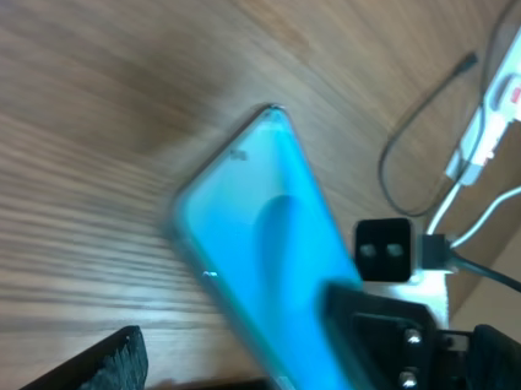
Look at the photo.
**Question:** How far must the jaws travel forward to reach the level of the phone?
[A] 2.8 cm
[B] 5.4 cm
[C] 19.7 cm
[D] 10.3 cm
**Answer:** B

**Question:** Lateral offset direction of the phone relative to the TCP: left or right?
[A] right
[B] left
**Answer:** B

